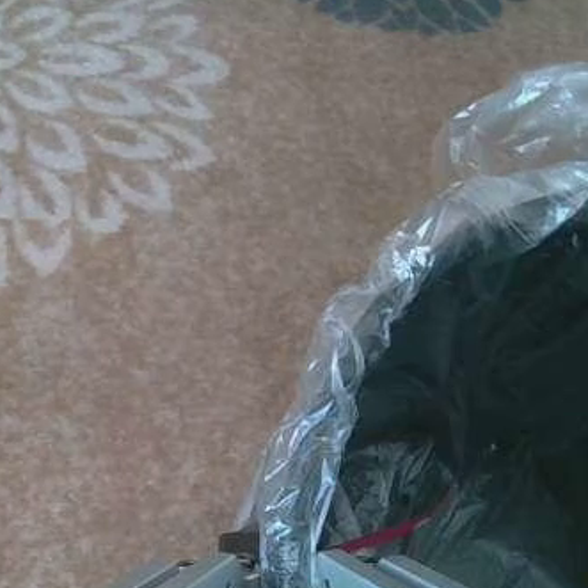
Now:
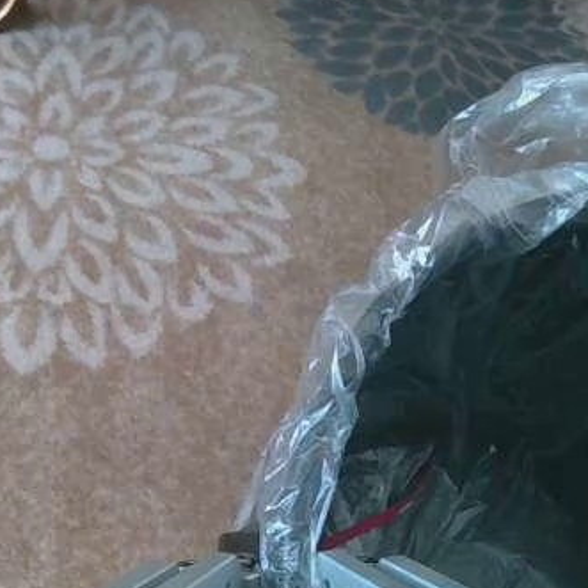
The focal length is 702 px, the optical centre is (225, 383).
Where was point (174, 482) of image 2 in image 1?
[89, 406]
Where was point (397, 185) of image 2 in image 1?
[329, 78]
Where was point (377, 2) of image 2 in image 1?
out of view
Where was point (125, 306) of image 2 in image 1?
[29, 221]
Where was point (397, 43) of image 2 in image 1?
out of view
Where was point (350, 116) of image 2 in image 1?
[277, 5]
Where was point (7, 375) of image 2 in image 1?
out of view
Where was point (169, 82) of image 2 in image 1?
out of view
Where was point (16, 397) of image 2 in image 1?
out of view
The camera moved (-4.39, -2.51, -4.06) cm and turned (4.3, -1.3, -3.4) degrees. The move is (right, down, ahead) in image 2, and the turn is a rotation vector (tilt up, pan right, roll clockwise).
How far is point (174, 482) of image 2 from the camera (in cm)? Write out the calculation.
In image 1: (89, 406)
Lens distortion: small
With the camera's turn undone = (89, 406) rotated by (-4.3, 1.3, 3.4) degrees = (102, 451)
Disparity in x = 102 − 174 = -72 px
Pixels from centre = 102 − 225 = -123 px
Depth = (focal length × move right − pixels from centre × move ahead) ÷ disparity = (702 × (-4.39) − (-123) × (-4.06)) ÷ (-72) = (-3081.78 − 499.38) ÷ (-72) = -3581.16 ÷ (-72) = 49.7 cm
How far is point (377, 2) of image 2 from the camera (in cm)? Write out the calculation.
In image 1: out of view, so can't triangulate
Depth by eye ≈ 78.8 cm
